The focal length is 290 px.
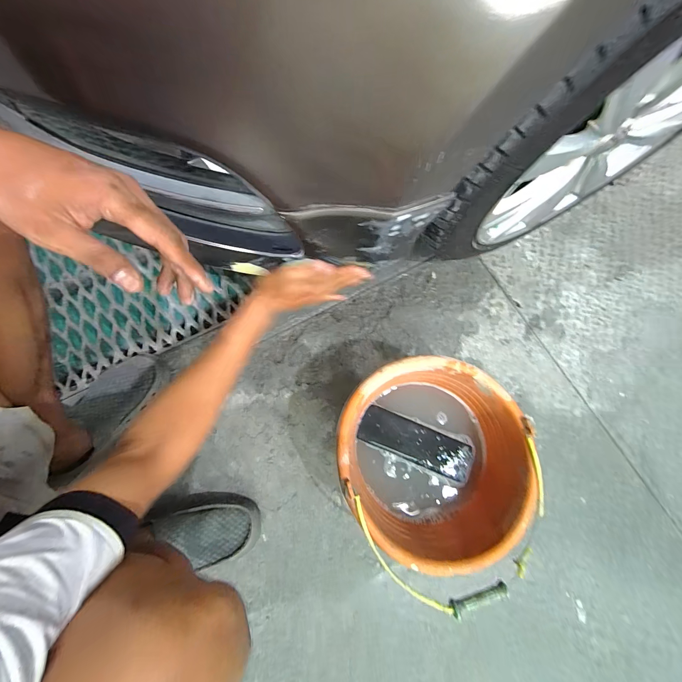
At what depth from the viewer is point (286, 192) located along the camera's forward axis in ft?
1.057

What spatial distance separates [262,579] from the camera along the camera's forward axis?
0.522m

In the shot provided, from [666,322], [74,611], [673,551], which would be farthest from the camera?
[666,322]

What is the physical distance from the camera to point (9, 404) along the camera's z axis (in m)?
0.355

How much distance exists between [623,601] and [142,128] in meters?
0.978

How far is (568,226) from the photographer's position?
751 millimetres

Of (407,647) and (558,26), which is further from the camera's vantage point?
(407,647)

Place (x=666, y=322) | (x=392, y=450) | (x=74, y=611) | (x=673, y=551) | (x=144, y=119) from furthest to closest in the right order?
(x=666, y=322) → (x=673, y=551) → (x=392, y=450) → (x=144, y=119) → (x=74, y=611)

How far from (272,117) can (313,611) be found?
0.715 metres

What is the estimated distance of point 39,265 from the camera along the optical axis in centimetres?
63.5

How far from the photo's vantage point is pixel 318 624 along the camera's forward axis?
1.672 ft

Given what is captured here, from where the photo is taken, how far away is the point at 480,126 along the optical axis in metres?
0.252

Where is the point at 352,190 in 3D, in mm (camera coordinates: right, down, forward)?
(13, -161, 315)

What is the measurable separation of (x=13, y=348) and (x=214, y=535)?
38.5 cm

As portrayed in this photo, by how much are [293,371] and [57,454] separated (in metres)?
0.393

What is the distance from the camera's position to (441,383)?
0.495 metres

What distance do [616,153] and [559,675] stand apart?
36.60 inches

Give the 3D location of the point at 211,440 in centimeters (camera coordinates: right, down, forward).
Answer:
(-25.5, 19.5, 57.8)

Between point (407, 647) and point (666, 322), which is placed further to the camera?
point (666, 322)

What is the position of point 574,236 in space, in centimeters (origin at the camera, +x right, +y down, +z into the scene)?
(58.8, -26.3, 74.0)

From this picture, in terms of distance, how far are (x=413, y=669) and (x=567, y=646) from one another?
0.266 meters

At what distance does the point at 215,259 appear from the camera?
1.532ft

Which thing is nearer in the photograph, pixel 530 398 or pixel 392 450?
pixel 392 450
